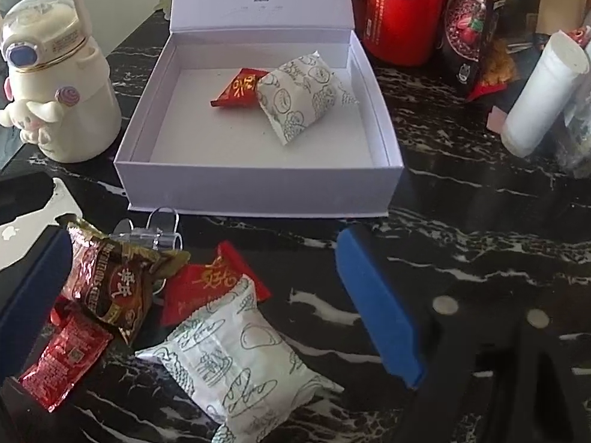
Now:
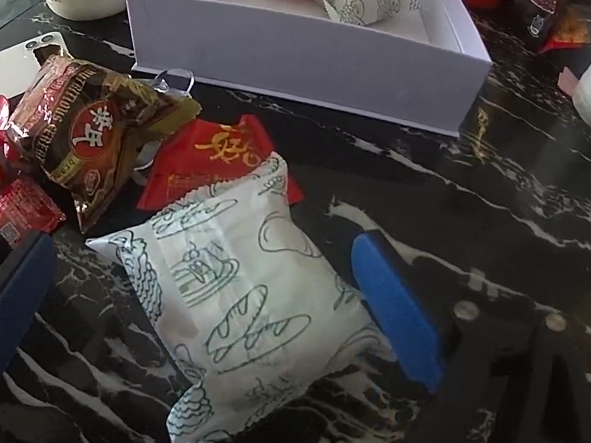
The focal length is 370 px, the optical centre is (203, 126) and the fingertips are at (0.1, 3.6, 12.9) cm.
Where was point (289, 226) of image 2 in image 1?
[258, 330]
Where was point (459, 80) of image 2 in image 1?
[382, 182]
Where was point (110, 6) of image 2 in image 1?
[95, 149]
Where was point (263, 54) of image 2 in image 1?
[226, 193]
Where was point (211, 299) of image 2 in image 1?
[220, 380]
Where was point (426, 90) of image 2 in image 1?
[357, 193]
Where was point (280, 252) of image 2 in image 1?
[254, 348]
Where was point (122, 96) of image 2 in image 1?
[136, 259]
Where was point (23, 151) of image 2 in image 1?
[75, 303]
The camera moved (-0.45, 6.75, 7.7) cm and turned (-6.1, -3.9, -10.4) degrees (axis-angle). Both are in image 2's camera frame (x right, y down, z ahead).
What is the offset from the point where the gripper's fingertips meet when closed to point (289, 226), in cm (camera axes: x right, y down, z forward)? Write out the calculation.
Match in image 1: (258, 330)
Lens distortion: too large to triangulate
Depth: about 12.0 cm
Right of the camera: about 2.9 cm
Down from the camera: about 3.4 cm
Offset = (right, down, depth) - fingertips = (2.9, 3.4, 12.0) - (0.1, 3.6, 12.9) = (2.8, -0.2, -0.9) cm
Between the fingers? maybe
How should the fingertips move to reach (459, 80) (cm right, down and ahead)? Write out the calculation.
Match in image 1: (382, 182)
Lens distortion: too large to triangulate
Depth: about 17.4 cm
Right of the camera: about 14.7 cm
Down from the camera: about -2.7 cm
Offset = (right, down, depth) - fingertips = (14.7, -2.7, 17.4) - (0.1, 3.6, 12.9) = (14.6, -6.3, 4.5) cm
Between the fingers? no
